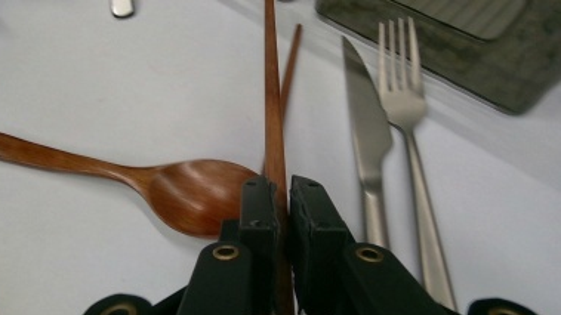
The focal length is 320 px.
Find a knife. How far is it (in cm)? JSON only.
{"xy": [370, 122], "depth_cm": 18.2}
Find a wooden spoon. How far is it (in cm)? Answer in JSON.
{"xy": [188, 190], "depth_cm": 15.6}
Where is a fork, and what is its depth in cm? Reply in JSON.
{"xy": [400, 85], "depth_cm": 19.1}
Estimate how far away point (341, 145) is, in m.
0.178
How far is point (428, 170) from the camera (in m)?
0.166
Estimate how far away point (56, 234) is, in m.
0.164
